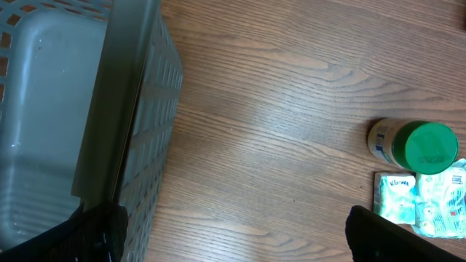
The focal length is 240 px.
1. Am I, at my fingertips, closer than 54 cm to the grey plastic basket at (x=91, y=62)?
Yes
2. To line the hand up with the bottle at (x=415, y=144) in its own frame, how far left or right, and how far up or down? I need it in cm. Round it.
In the gripper frame, pointing the fingers straight at the bottle at (x=415, y=144) calls for a shift of 22 cm to the right and 7 cm down.
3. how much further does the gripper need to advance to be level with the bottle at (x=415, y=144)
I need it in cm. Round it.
The gripper's remaining advance to be level with the bottle at (x=415, y=144) is 18 cm.
